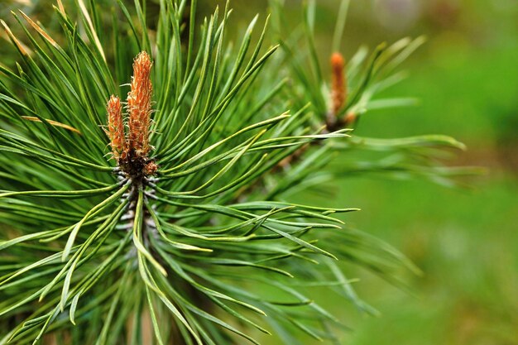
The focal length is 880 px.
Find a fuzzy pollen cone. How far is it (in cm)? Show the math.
Position in the image: (140, 105)
Edges: (138, 156), (142, 51)
Size in the image = √((142 − 138)² + (156 − 51)²) = 105 px
Real size ≈ 2.5 cm
Depth = focal length × real size / size in the image = 880 × 2.5 / 105 = 21.0 cm
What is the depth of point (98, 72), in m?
0.217
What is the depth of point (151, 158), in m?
0.217
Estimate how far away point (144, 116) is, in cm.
21.0
